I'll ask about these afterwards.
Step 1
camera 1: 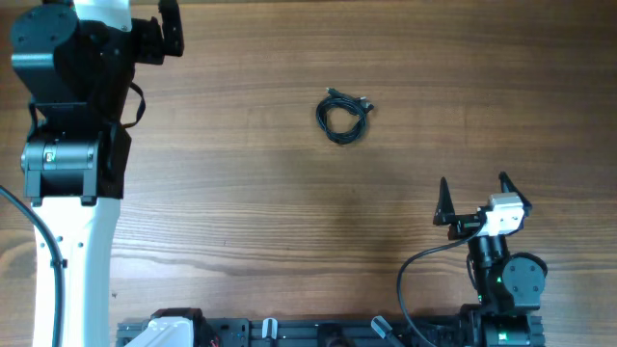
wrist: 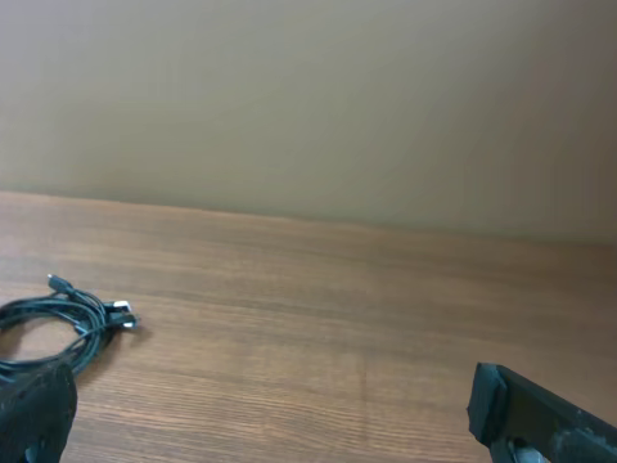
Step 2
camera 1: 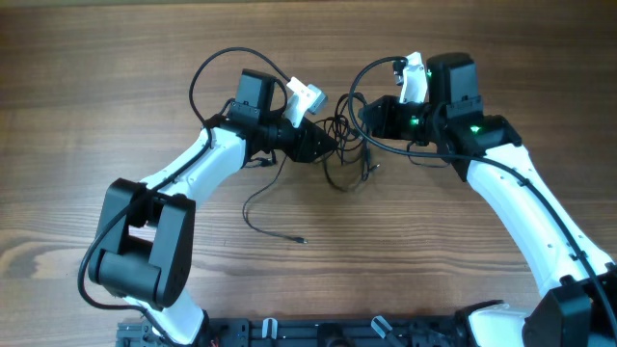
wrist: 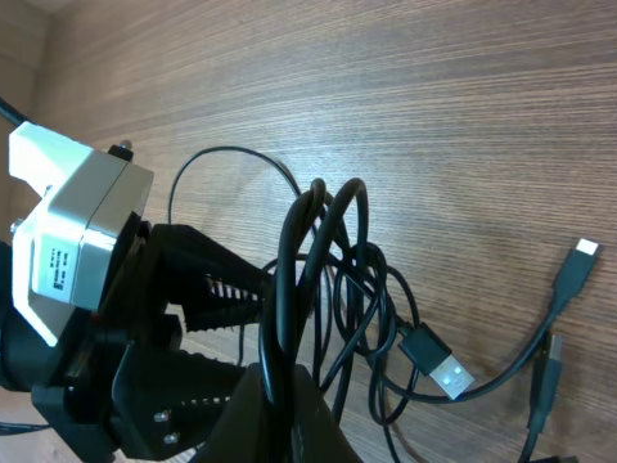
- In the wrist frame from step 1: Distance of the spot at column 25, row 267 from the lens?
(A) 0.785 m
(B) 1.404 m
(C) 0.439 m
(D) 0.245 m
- (C)
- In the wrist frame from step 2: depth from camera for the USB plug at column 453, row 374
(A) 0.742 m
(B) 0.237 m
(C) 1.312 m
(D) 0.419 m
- (B)
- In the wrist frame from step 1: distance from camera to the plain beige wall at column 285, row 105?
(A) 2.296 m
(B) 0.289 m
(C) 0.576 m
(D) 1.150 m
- (C)
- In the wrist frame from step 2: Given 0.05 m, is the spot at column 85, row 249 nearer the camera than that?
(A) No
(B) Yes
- (A)
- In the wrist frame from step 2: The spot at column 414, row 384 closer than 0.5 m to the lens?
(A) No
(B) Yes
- (B)
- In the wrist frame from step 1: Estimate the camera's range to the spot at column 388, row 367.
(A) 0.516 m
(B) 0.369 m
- (B)
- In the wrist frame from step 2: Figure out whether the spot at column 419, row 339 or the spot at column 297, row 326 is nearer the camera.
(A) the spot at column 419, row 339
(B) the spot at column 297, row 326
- (B)
